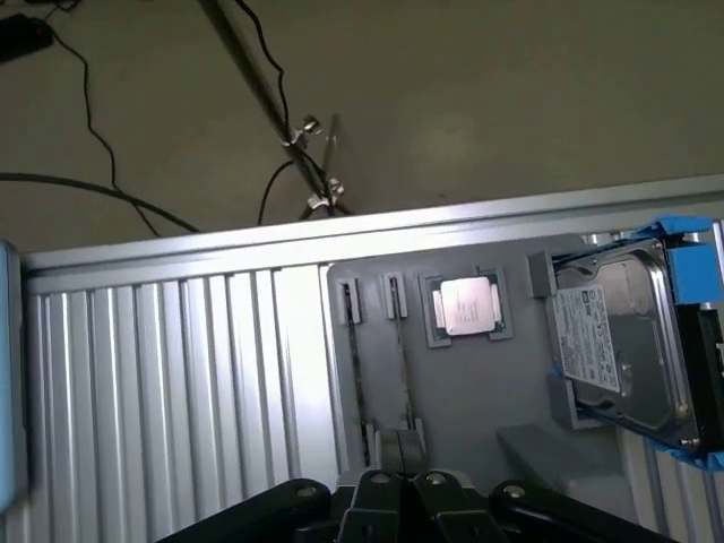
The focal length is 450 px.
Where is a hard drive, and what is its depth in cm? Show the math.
Pixel: (637, 351)
Edges: (623, 246), (650, 437)
Apparent size = √((650 - 623)² + (437 - 246)²) = 193 px
Real size ≈ 9.9 cm
Depth = focal length × real size / apparent size = 450 × 9.9 / 193 = 23.1 cm
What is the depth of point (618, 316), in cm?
24.0
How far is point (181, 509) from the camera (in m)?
0.350
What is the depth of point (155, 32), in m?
1.265
